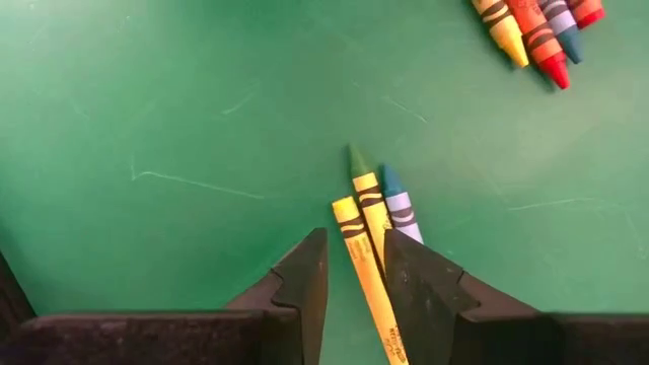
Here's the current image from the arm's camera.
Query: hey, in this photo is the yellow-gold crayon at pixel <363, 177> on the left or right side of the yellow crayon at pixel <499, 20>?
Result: left
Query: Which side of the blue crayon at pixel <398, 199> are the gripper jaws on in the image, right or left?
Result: left
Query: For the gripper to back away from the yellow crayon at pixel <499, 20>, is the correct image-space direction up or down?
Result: down
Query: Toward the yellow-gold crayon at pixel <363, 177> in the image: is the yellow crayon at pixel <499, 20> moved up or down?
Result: down
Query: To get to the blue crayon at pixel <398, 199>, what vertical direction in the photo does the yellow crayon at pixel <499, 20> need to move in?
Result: down
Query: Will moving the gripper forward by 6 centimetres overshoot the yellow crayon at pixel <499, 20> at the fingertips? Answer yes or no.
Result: yes
